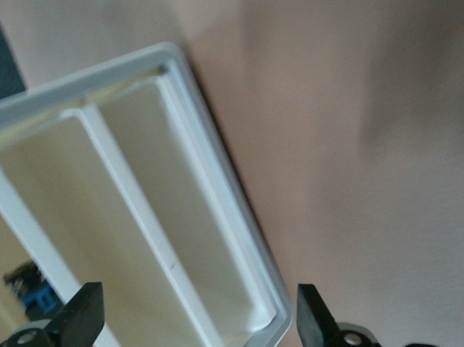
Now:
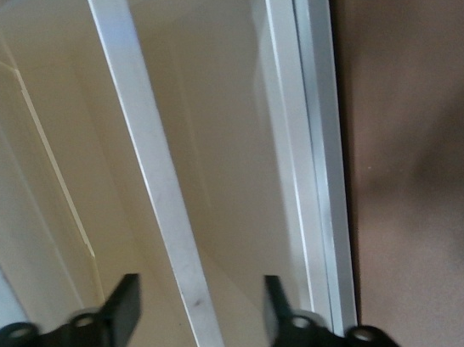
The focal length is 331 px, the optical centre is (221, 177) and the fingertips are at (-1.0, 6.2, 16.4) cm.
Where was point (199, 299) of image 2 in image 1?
[174, 263]
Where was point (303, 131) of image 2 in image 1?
[208, 157]
